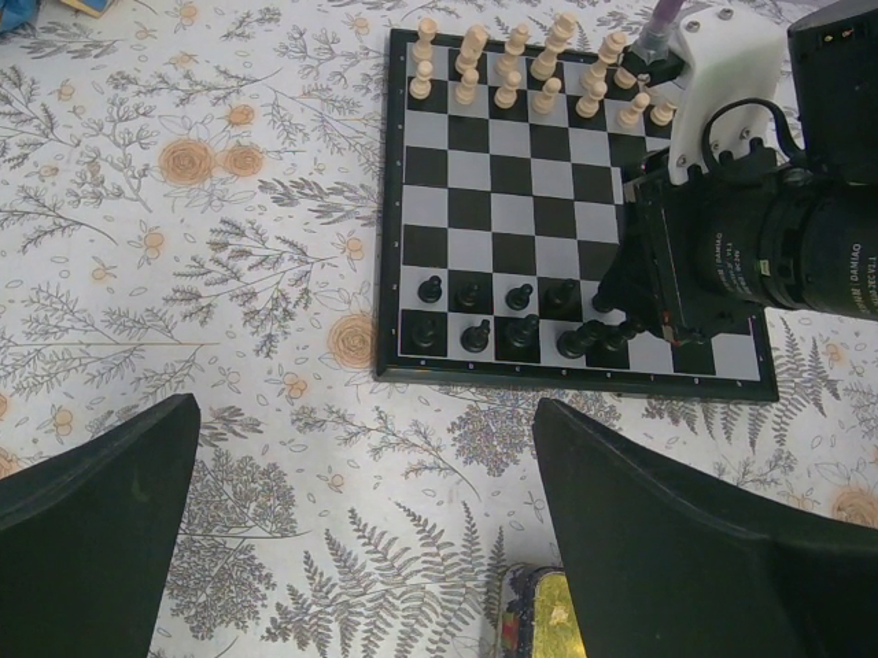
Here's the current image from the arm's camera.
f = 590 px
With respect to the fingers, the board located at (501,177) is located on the right.
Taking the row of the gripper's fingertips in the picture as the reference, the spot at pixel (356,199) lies above it.
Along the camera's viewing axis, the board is 17.1 inches out.
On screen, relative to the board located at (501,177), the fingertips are lower.
